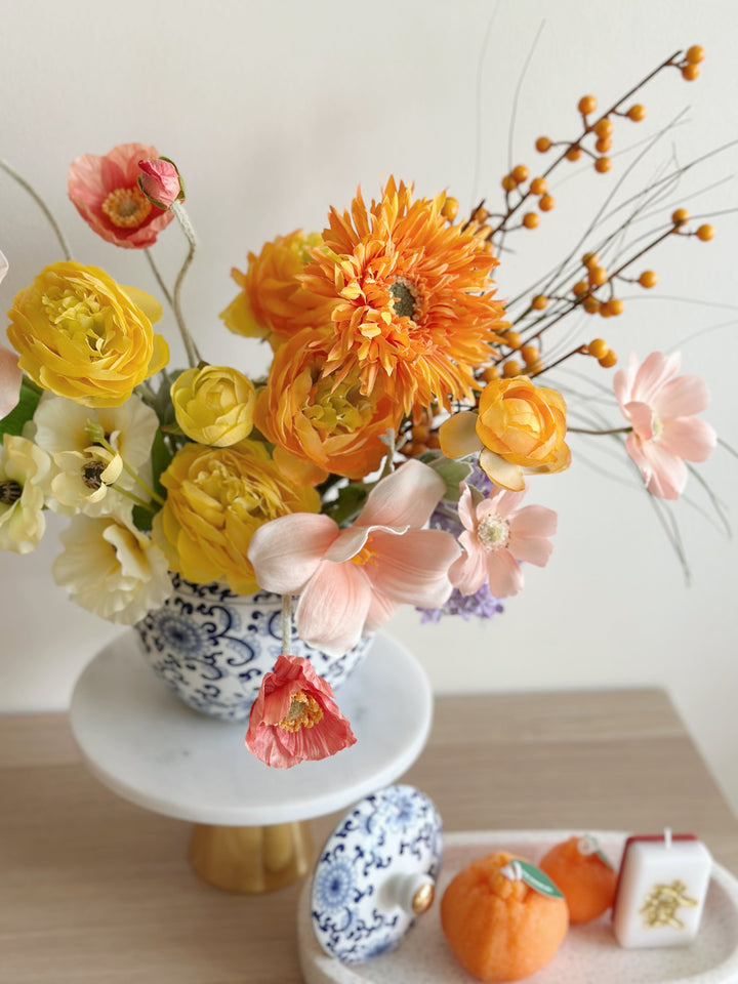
**Please, the length of the blue and white porcelain vase? Round it. Answer in a sentence.**
The real-world length of the blue and white porcelain vase comes to approximately 0.14 m.

**From this photo, how wide is the square white candle? Round it. Tell me briefly.**
The width of the square white candle is 0.06 m.

**how long is the porcelain lid with gold knob
Round it. Answer in a sentence.**
Physically, the porcelain lid with gold knob is about 0.12 m in length.

**If you measured the white marble cake stand with a tape, what would you get along its longest side? Round it. Answer in a sentence.**
The true length of the white marble cake stand, not its pixel size, is 0.22 m.

